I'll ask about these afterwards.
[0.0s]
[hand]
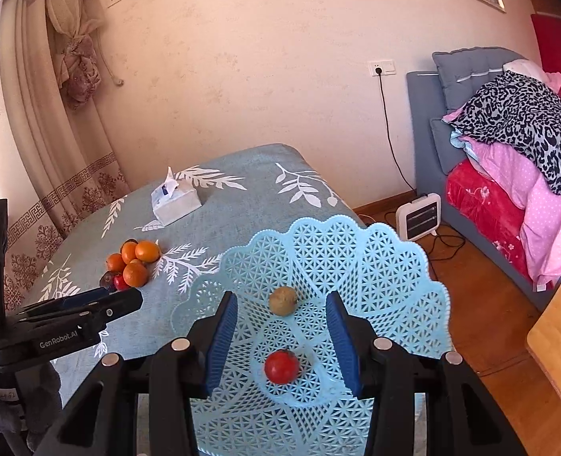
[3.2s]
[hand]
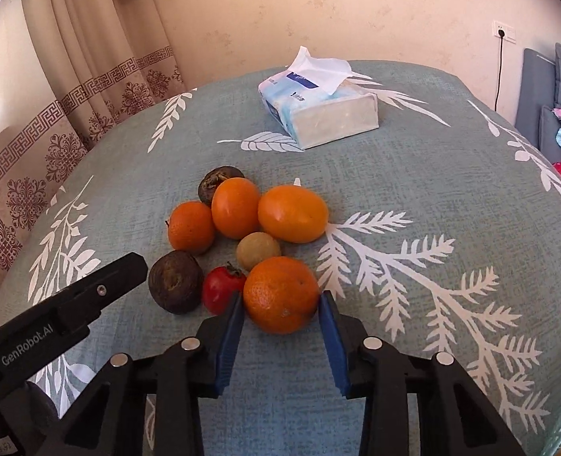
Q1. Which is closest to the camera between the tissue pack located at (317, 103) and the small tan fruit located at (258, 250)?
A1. small tan fruit

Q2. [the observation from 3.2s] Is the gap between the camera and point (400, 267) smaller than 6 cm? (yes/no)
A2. no

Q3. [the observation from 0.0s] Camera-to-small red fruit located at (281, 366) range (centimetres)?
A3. 16

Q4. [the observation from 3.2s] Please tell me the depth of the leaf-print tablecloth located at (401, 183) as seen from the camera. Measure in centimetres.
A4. 18

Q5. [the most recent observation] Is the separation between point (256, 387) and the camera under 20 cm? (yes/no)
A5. yes

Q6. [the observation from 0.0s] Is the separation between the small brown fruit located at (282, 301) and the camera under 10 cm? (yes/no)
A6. no

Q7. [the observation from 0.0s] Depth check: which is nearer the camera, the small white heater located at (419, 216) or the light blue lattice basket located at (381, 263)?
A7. light blue lattice basket

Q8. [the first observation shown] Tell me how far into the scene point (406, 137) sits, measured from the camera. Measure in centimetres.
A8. 134

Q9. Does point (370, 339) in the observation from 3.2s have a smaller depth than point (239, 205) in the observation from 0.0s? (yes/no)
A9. yes

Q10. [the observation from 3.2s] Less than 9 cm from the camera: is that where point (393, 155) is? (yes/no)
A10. no

